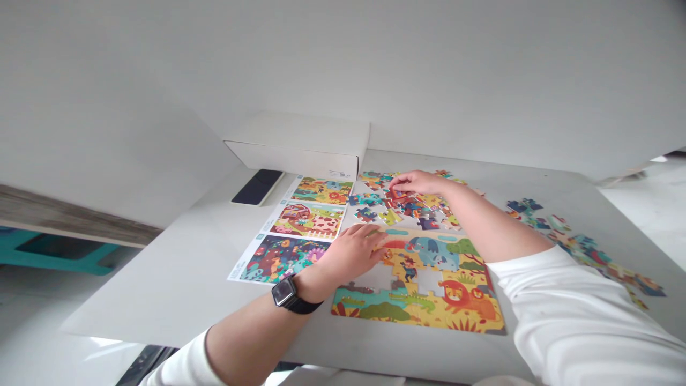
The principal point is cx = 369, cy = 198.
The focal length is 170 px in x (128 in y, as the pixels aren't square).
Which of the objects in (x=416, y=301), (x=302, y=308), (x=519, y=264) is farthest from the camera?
(x=416, y=301)

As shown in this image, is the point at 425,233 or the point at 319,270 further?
the point at 425,233

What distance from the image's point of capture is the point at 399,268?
36.2 centimetres

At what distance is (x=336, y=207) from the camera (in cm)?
45.8

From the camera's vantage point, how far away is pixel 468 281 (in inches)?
14.06

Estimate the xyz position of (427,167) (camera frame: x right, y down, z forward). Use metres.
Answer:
(0.212, -0.147, 0.611)

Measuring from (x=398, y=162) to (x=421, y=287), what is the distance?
1.628 ft

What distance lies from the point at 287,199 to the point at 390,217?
11.38 inches

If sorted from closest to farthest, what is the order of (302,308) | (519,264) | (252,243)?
1. (302,308)
2. (519,264)
3. (252,243)

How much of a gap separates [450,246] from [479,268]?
0.267 feet

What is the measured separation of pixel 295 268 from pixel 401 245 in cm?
23.5

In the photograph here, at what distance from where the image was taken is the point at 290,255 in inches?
14.23

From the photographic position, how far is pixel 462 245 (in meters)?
0.410

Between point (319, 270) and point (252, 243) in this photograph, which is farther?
point (252, 243)

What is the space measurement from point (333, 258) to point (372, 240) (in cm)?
8.2

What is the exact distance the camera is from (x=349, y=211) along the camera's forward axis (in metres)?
0.451

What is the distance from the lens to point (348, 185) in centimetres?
51.4

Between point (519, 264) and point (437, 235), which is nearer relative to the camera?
point (519, 264)

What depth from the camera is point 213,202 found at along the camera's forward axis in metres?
0.451

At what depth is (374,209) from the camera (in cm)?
46.1

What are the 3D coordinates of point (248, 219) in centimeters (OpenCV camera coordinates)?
(-29.8, 7.1, 41.7)

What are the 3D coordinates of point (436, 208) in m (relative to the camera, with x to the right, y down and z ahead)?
(0.193, 0.038, 0.479)

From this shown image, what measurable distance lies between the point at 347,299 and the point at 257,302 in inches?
5.86
